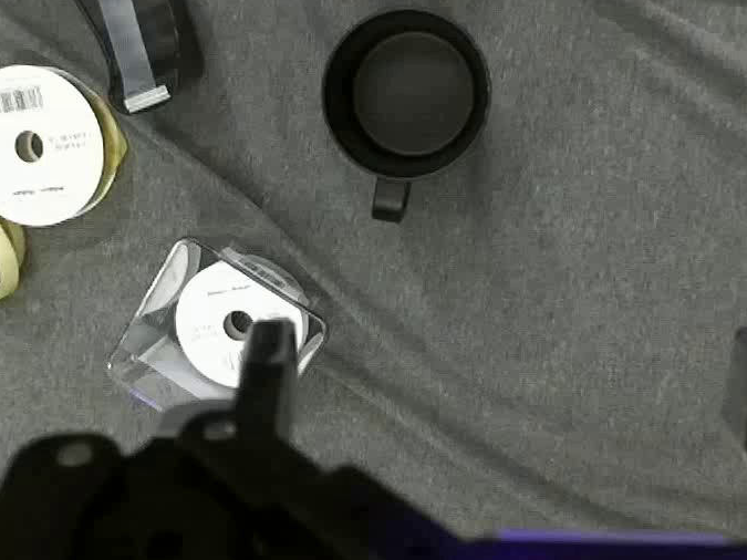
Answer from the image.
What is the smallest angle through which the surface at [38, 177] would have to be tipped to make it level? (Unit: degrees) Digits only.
1

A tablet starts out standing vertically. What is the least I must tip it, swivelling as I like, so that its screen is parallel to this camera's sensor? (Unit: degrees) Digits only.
74

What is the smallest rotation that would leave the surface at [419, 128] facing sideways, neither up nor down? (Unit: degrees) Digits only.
87

